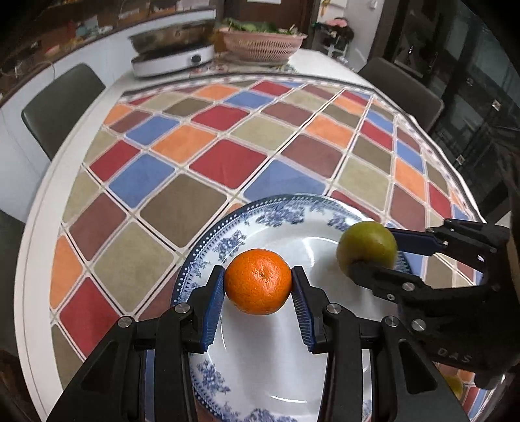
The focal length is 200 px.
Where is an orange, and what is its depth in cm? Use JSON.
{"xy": [257, 279], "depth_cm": 9.6}
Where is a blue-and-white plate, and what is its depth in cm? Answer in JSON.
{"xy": [257, 372], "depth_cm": 11.6}
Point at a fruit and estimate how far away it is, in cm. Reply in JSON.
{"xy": [367, 241], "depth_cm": 12.1}
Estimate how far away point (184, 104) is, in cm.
29.1
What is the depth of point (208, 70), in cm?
39.8
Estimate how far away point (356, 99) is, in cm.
37.5
